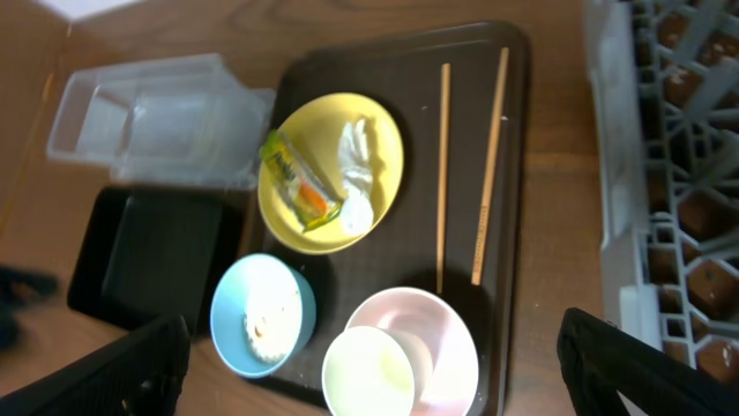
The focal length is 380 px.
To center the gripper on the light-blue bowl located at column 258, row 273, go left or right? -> Left.
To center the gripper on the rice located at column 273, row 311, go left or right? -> Left.
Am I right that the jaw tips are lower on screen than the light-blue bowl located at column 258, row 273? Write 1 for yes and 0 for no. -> 1.
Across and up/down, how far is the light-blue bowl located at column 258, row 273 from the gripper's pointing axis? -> Left by 12.1cm, down by 16.7cm.
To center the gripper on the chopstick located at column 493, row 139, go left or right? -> Right.
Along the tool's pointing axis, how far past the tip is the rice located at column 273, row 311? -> Approx. 25.6cm.
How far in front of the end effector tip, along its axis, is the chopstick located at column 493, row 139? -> Approx. 28.7cm.
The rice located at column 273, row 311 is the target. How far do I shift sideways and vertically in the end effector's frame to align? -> Left by 10.5cm, down by 20.6cm.
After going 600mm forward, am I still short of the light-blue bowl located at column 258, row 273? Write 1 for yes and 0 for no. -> 0
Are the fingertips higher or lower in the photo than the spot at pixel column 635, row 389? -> Higher.
